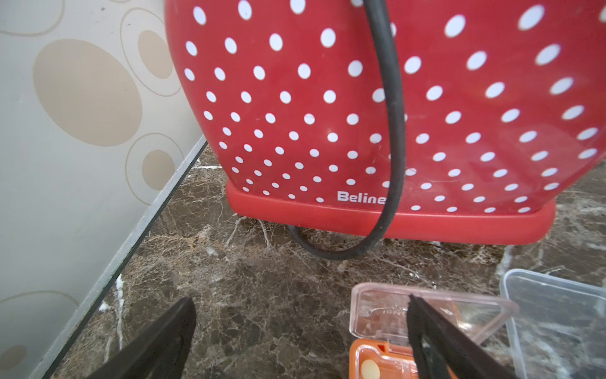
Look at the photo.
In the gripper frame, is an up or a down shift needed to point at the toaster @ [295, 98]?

up

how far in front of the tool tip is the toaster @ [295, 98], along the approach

roughly 56 millimetres

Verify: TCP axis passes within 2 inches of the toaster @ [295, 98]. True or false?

false

